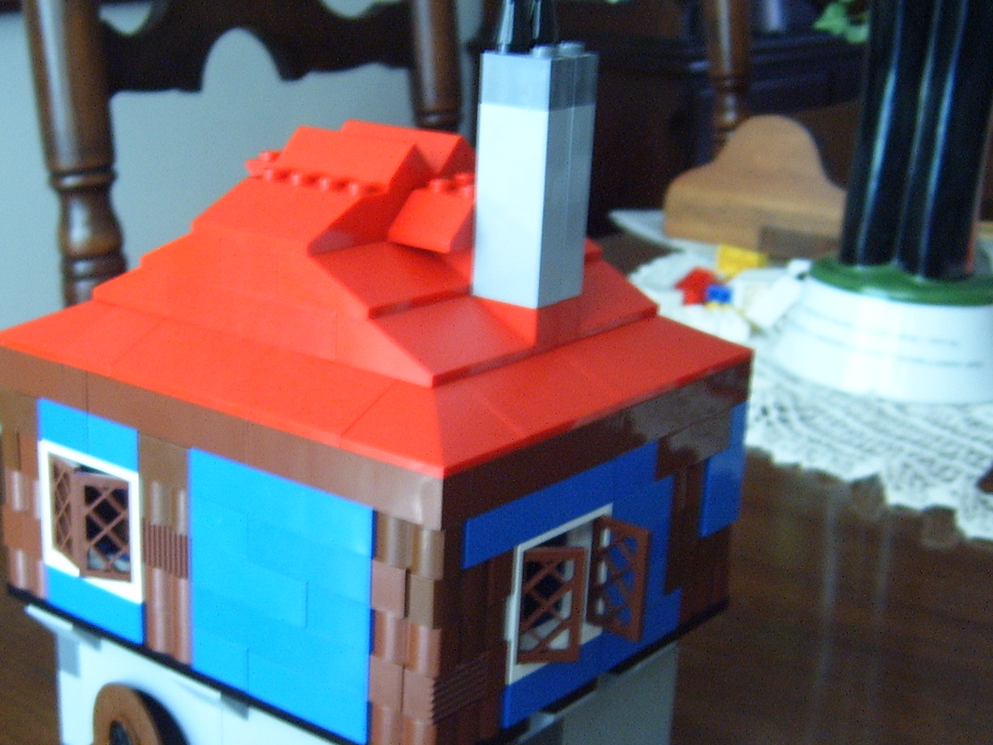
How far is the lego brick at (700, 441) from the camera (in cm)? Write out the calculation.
Opposite edges: (657, 451), (744, 413)
Actual span ≈ 2.1 cm
Span in the image = √((744 - 657)² + (451 - 413)²) = 95 px
Focal length ≈ 1620 px
Distance = focal length · actual span / span in the image = 1620 · 2.1 / 95 = 35.8 cm
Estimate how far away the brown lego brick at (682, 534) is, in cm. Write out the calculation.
Opposite edges: (690, 465), (680, 586)
Actual span ≈ 2.7 cm
Span in the image = √((690 - 680)² + (586 - 465)²) = 121 px
Distance = focal length · actual span / span in the image = 1620 · 2.7 / 121 = 36.1 cm
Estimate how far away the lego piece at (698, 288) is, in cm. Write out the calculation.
Opposite edges: (683, 303), (715, 274)
Actual span ≈ 2.6 cm
Span in the image = √((715 - 683)² + (303 - 274)²) = 43 px
Distance = focal length · actual span / span in the image = 1620 · 2.6 / 43 = 98.0 cm
